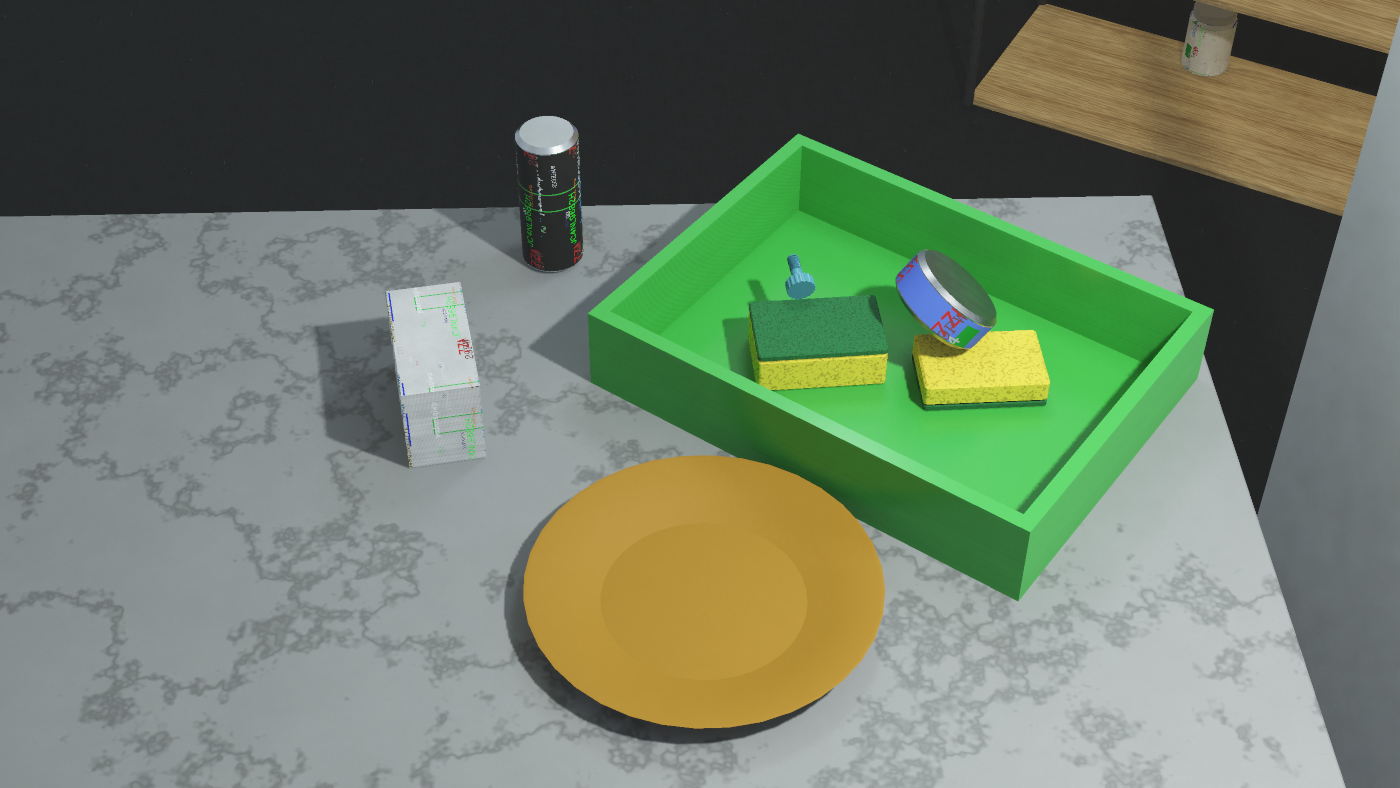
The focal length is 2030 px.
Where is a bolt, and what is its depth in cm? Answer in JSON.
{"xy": [798, 280], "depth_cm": 166.2}
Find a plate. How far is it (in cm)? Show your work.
Pixel: (704, 591)
Opposite edges: (524, 591), (884, 591)
Apparent span = 884 - 524 = 360 px
Physical span ≈ 26.1 cm
Distance = focal length × physical span / apparent span = 2030 × 26.1 / 360 = 147.2 cm
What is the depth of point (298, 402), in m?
1.65
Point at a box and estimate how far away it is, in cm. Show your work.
Pixel: (436, 374)
Opposite edges: (424, 286), (449, 461)
Apparent span = √((449 - 424)² + (461 - 286)²) = 177 px
Physical span ≈ 14.4 cm
Distance = focal length × physical span / apparent span = 2030 × 14.4 / 177 = 165.2 cm
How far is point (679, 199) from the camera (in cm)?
300.8
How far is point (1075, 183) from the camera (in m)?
3.04
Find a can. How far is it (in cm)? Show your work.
Pixel: (549, 193)
Opposite edges: (545, 116), (552, 272)
Apparent span = √((552 - 545)² + (272 - 116)²) = 156 px
Physical span ≈ 13.9 cm
Distance = focal length × physical span / apparent span = 2030 × 13.9 / 156 = 180.9 cm
